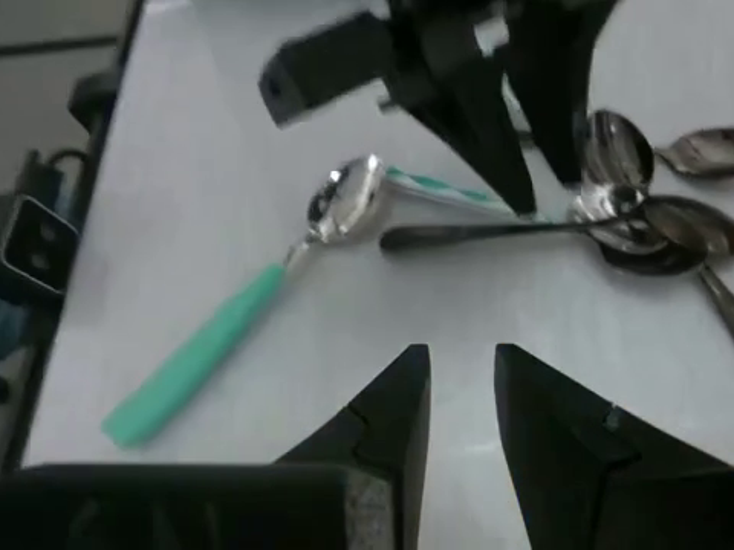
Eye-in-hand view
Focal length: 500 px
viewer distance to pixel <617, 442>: 6.0 centimeters
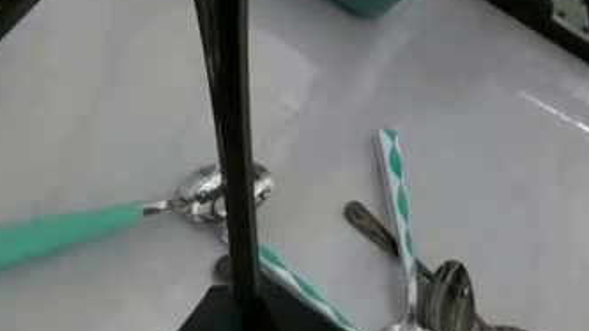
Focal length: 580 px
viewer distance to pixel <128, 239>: 28.8 centimeters
